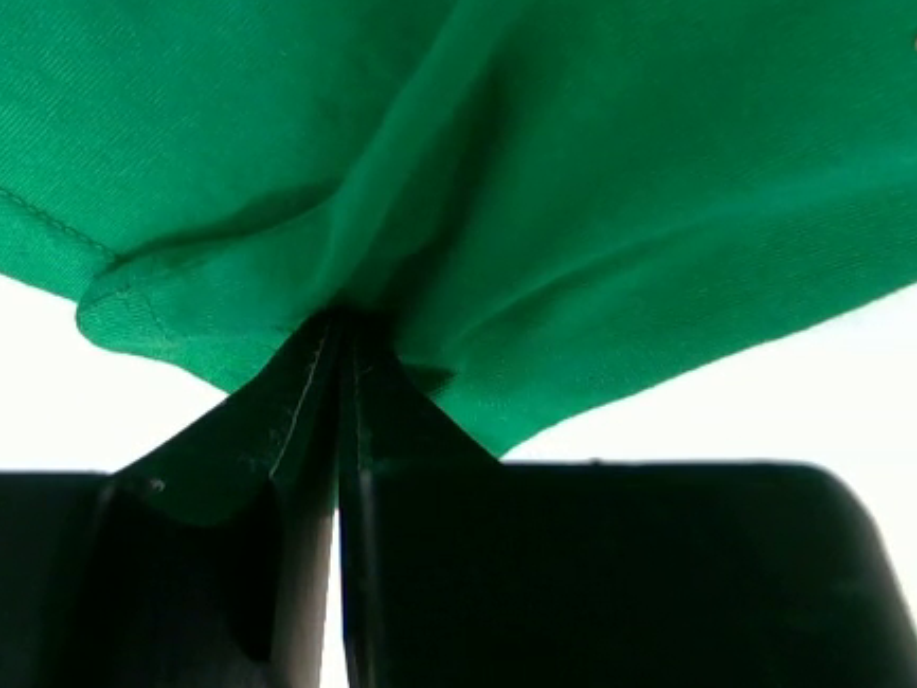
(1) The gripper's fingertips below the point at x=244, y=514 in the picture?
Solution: no
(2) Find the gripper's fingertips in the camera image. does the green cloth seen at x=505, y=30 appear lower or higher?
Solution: higher
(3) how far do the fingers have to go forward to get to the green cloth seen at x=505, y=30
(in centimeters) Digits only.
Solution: 0.6
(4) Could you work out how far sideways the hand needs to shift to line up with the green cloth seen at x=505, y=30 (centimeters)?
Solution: 2.2 right
